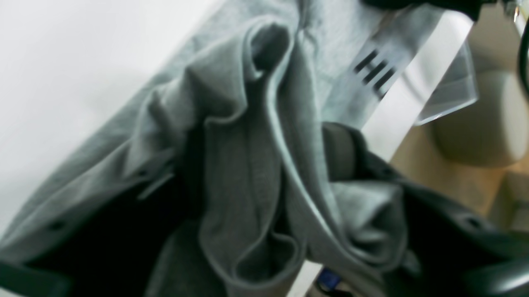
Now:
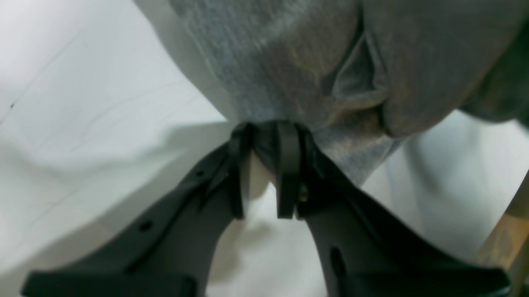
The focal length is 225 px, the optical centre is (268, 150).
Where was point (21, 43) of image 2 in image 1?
out of view
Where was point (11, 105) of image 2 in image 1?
out of view
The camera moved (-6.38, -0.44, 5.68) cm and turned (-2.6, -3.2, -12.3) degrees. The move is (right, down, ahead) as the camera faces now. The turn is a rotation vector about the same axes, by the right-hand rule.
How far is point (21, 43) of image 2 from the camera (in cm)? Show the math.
Match in image 1: out of view, so can't triangulate
Estimated depth ≈ 7.2 cm
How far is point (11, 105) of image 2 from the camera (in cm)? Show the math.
Match in image 1: out of view, so can't triangulate
Estimated depth ≈ 7.3 cm
